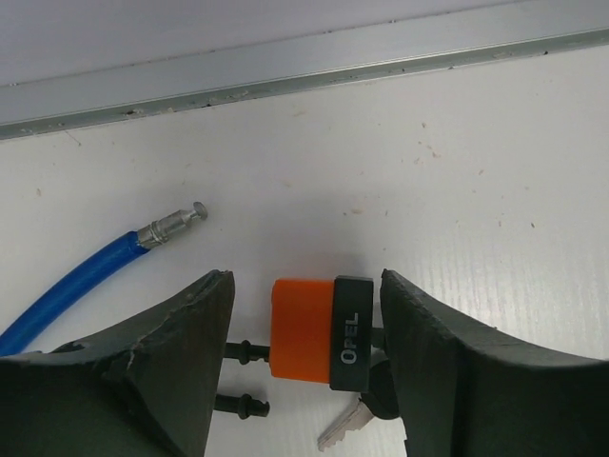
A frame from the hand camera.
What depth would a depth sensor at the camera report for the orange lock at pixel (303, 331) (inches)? It's roughly 6.0 in from the lens.
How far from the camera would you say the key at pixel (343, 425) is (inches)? Its depth is about 6.6 in.
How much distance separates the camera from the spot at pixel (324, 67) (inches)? I'd estimate 6.8 in.
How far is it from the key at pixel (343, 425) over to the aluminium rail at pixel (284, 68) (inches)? That's roughly 6.6 in.
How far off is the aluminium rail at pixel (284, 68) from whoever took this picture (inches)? Somewhere near 6.9 in.
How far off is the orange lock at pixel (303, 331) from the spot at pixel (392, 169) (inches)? That's roughly 3.2 in.
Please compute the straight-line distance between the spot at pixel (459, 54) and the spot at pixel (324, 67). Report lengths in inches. Around 2.4 in, point to point.
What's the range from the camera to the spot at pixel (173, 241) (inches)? Looks like 6.9 in.
